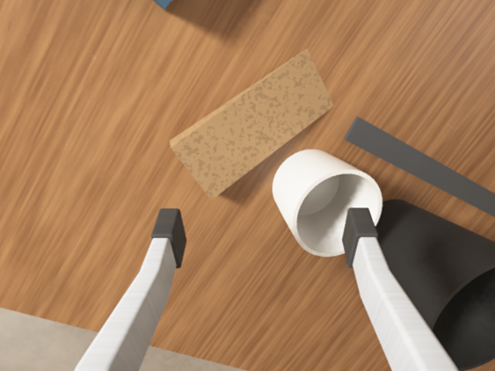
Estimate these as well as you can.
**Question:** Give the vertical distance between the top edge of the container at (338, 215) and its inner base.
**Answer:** 4.6 cm

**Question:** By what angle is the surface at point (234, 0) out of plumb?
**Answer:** 90 deg

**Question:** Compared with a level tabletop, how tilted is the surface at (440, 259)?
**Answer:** 83 deg

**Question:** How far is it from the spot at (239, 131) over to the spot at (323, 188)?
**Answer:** 8.1 cm

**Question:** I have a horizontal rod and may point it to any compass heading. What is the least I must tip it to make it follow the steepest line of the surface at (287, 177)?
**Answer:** 86 deg

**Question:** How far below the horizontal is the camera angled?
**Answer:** 63 deg

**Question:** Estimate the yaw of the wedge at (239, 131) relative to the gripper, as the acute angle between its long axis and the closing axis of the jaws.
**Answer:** 30 deg

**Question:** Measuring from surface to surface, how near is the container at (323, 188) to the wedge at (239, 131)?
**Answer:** 1.3 cm

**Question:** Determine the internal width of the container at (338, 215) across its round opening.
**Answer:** 5.4 cm

